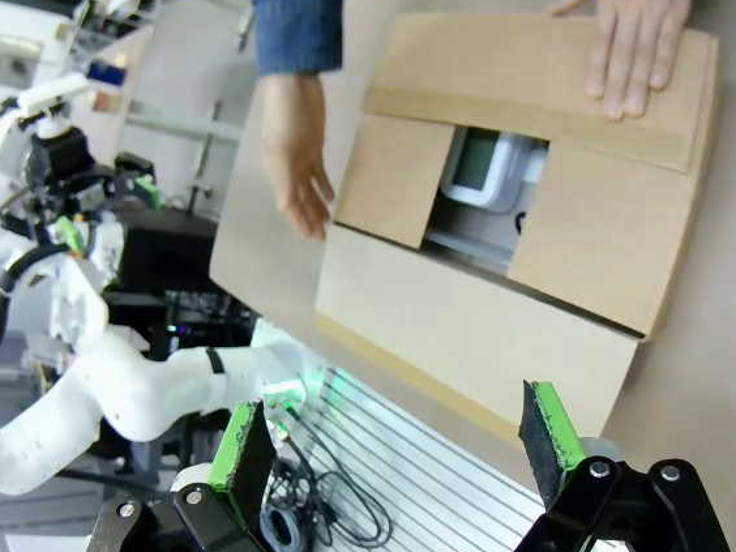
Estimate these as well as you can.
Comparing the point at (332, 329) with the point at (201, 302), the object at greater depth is the point at (201, 302).
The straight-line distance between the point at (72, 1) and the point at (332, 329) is 213.7 in.
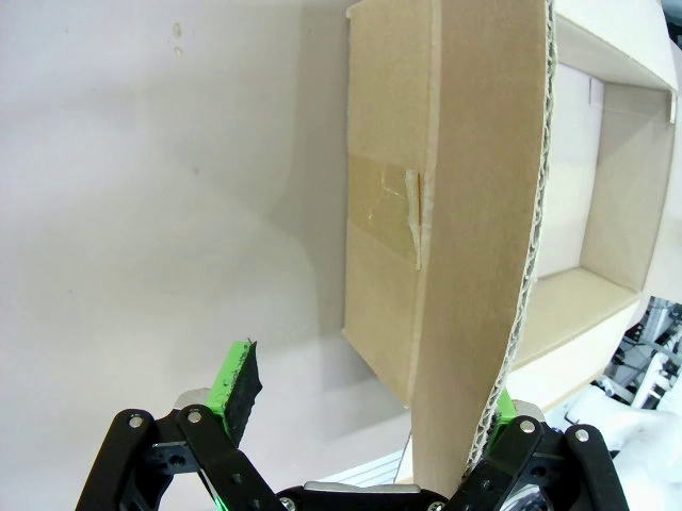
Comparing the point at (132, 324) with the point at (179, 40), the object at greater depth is the point at (132, 324).
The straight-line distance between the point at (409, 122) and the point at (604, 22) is 7.6 in.
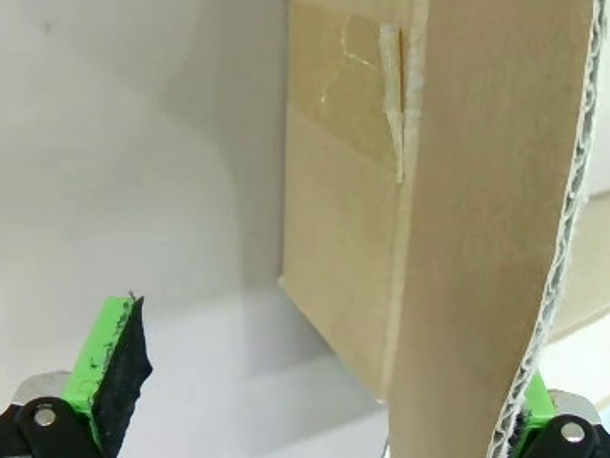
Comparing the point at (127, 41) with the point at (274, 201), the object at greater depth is the point at (274, 201).
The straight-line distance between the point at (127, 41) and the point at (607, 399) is 14.4 in.
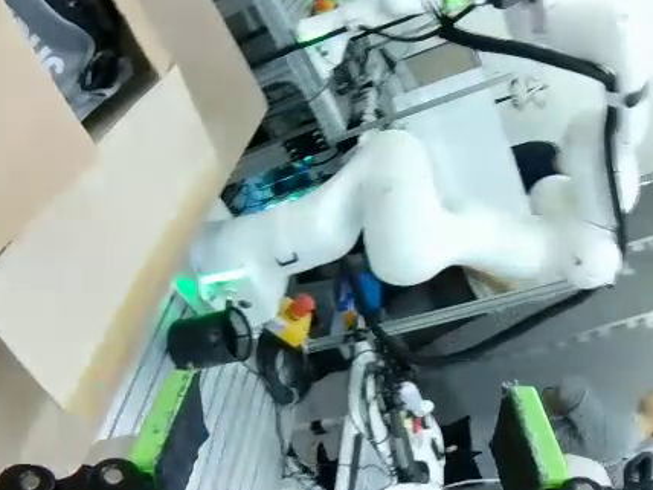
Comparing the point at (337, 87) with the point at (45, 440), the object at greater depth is the point at (337, 87).
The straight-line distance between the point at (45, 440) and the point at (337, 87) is 66.4 in.
